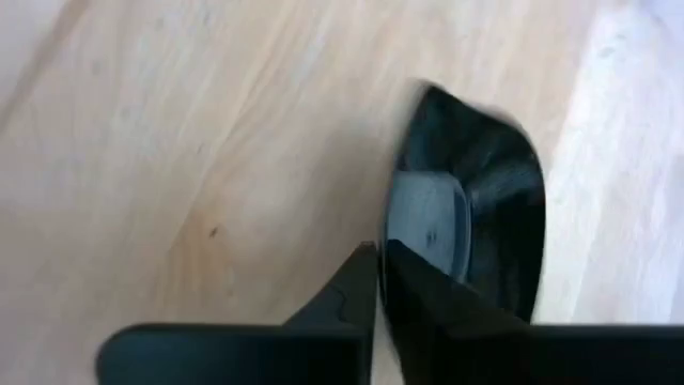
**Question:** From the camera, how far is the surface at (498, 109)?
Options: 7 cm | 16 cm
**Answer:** 16 cm

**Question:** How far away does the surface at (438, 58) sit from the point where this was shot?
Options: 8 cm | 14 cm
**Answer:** 14 cm

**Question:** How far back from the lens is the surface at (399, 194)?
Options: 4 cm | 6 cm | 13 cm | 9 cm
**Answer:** 13 cm

